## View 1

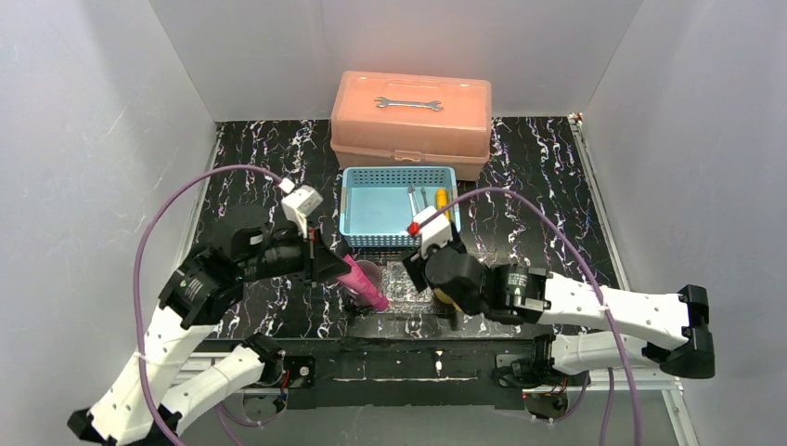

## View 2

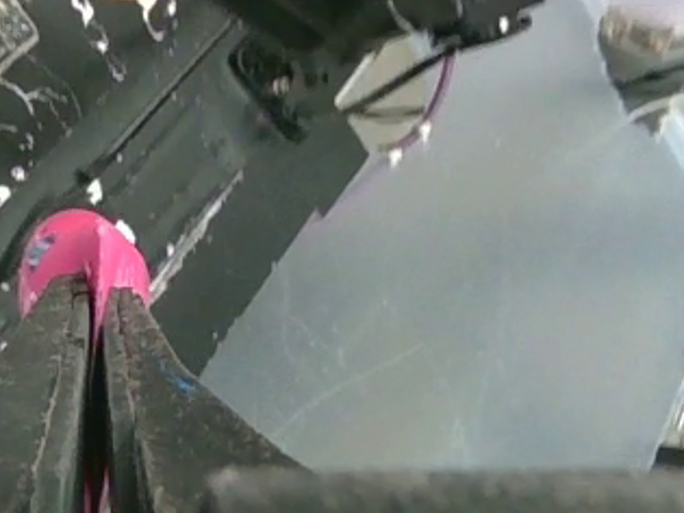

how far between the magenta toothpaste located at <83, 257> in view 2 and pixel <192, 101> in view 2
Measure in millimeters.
Around 414 mm.
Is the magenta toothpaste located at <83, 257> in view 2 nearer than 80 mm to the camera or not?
No.
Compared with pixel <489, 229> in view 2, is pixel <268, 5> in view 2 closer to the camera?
Yes.
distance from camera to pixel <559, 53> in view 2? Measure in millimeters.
Around 813 mm.
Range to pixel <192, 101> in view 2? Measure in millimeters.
Around 537 mm.
